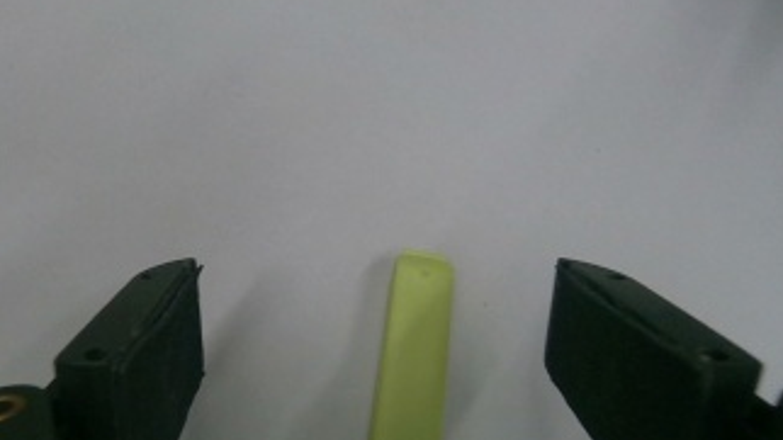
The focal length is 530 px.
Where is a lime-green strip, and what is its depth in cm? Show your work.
Position in the image: (414, 365)
Endpoints: (376, 401), (442, 406)
Apparent size = √((442 - 376)² + (406 - 401)²) = 66 px
Physical size ≈ 1.3 cm
Depth = focal length × physical size / apparent size = 530 × 1.3 / 66 = 10.4 cm
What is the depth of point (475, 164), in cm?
14.4
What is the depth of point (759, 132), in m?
0.156
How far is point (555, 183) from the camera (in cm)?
14.3
